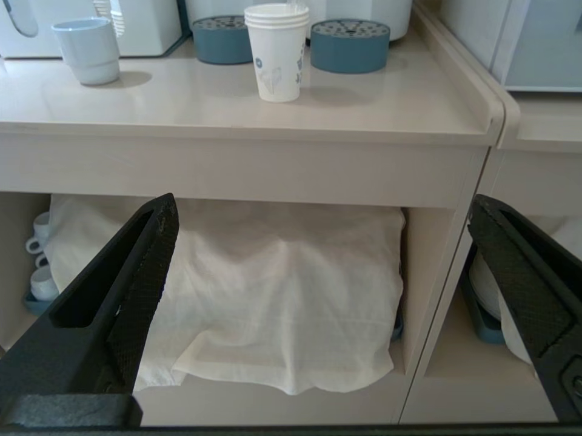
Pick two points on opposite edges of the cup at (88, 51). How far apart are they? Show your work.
Actual size ≈ 7.2 cm
Endpoints: (63, 58), (117, 44)
Apparent size = √((117 - 63)² + (58 - 44)²) = 56 px
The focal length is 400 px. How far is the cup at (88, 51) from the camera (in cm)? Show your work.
Depth = focal length × actual size / apparent size = 400 × 7.2 / 56 = 51.4 cm
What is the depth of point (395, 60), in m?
0.62
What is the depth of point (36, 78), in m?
0.58
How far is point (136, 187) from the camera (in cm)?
50.6
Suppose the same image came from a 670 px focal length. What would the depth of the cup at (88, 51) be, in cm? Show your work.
Depth = focal length × actual size / apparent size = 670 × 7.2 / 56 = 86.1 cm
